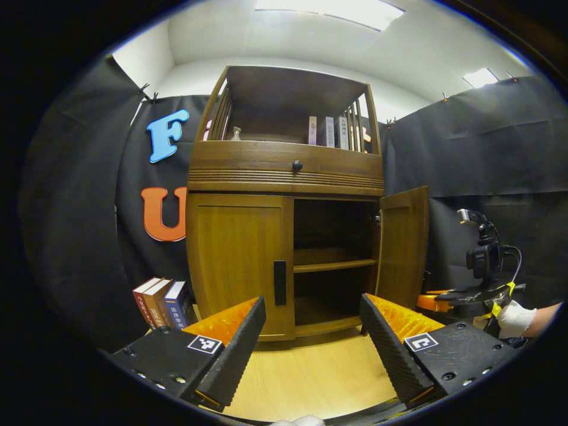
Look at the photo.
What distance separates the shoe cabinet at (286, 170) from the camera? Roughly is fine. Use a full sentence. The shoe cabinet at (286, 170) has a depth from the camera of 18 inches.
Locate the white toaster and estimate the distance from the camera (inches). The camera can't see the white toaster from here.
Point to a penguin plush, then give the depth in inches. I can't answer that: there isn't a penguin plush in the photo.
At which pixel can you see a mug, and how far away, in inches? I can't answer that: there isn't a mug in the photo.
